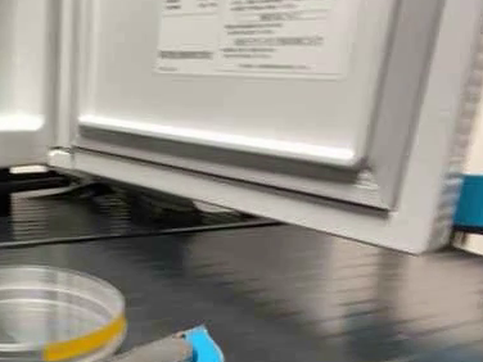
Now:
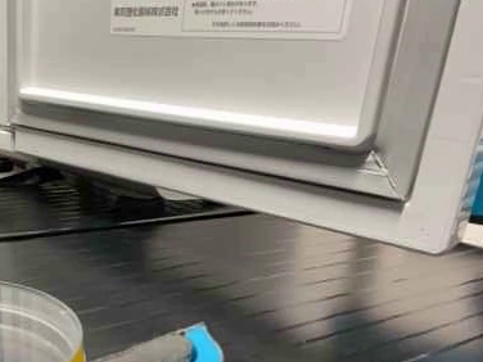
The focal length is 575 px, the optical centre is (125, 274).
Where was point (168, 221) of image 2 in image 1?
[205, 230]
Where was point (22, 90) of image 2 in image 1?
[81, 118]
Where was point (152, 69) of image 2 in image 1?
[189, 102]
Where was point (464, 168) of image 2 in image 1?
[438, 184]
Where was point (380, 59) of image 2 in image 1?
[371, 96]
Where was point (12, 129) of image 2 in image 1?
[71, 150]
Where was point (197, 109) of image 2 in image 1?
[225, 135]
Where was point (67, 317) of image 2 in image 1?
[113, 296]
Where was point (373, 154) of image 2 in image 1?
[366, 172]
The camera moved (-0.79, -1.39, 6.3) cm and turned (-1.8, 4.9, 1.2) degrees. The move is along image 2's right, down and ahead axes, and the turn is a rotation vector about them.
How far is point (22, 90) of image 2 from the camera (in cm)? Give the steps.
Match in image 1: (81, 118)
Lens distortion: small
Without the rotation = (81, 118) rotated by (1.8, -4.9, -1.2) degrees = (27, 98)
Parallax in y = 98 − 90 = 8 px, too small to triangulate
Estimated depth ≈ 40.7 cm
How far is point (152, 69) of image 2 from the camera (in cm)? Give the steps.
Match in image 1: (189, 102)
Lens distortion: small
Without the rotation = (189, 102) rotated by (1.8, -4.9, -1.2) degrees = (136, 82)
Parallax in x = 136 − 152 = -16 px
Pixels from centre = 136 − 125 = 11 px
Depth = (focal length × move right − pixels from centre × move ahead) / parallax = (575 × (-0.79) − 11 × 6.3) / (-16) = (-454.25 − 69.3) / (-16) = -523.55 / (-16) = 32.7 cm
